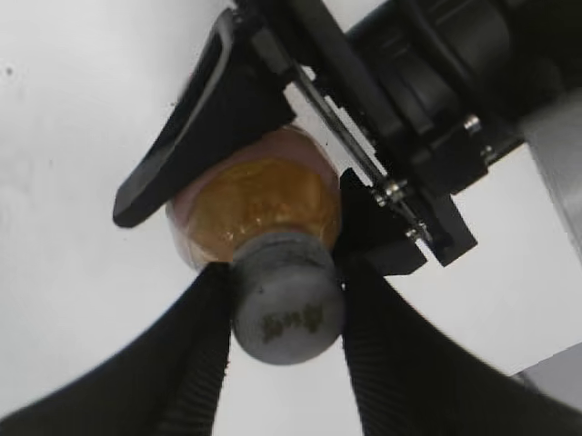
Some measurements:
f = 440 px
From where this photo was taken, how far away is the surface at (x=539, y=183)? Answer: The surface at (x=539, y=183) sits about 15.6 inches away.
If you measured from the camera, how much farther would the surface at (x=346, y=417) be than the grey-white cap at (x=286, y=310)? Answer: 14.3 inches farther.
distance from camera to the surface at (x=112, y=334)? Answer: I'd estimate 14.1 inches.
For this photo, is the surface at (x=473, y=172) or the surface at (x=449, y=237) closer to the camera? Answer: Going with the surface at (x=473, y=172).
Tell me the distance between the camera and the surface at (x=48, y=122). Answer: Maybe 11.1 inches.
